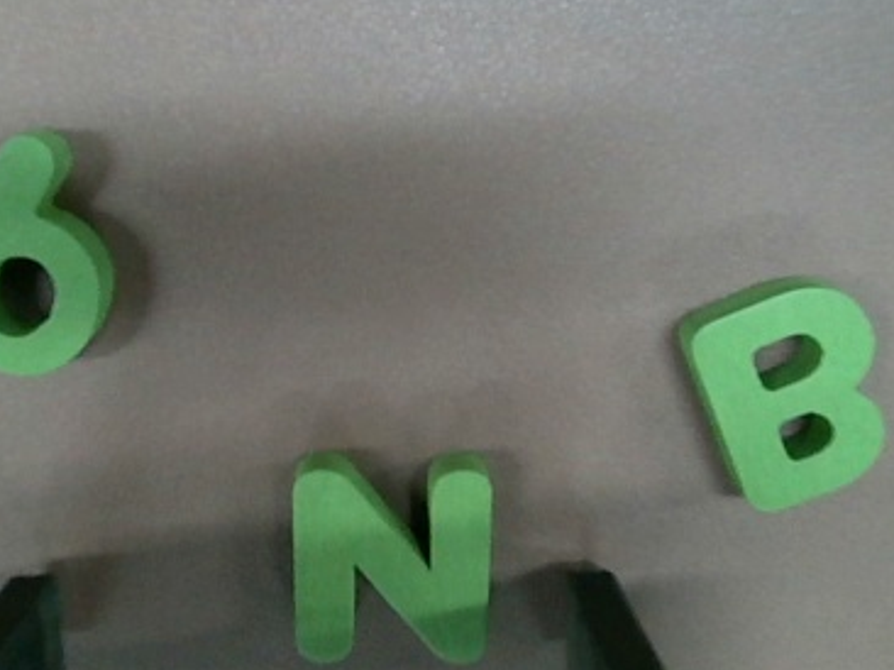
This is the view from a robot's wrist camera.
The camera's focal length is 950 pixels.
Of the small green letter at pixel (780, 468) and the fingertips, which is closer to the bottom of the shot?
the fingertips

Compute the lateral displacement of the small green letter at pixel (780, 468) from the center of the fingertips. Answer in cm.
right: 6.9

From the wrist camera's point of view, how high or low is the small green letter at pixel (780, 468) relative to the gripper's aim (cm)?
up: 3.2

